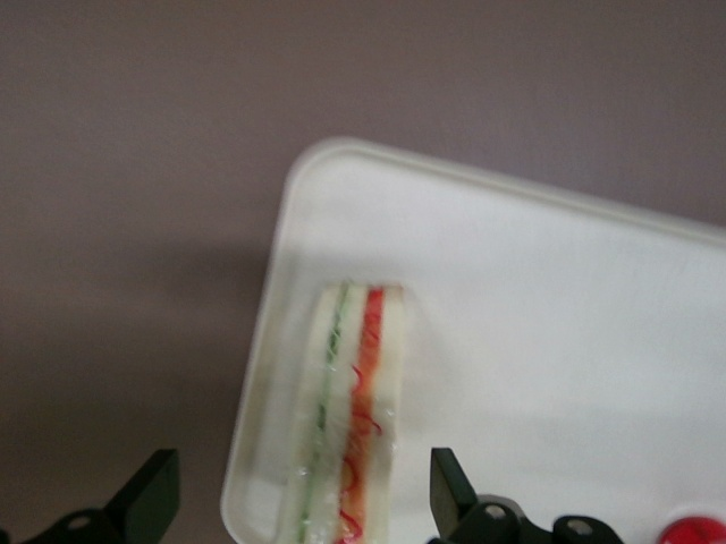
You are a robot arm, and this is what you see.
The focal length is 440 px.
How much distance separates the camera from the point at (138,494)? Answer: 11.4 centimeters
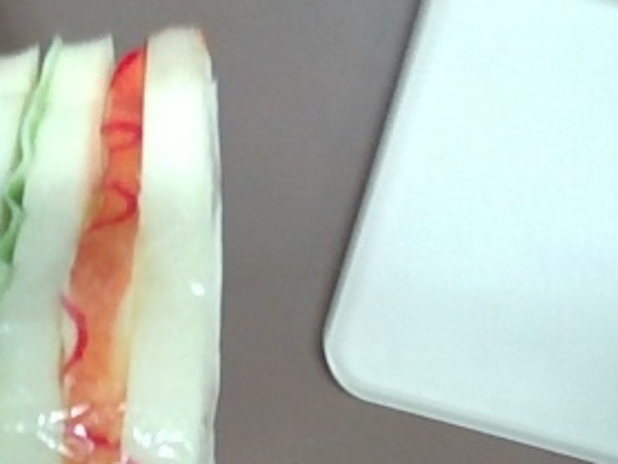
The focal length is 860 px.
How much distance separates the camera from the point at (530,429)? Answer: 54.1 centimeters
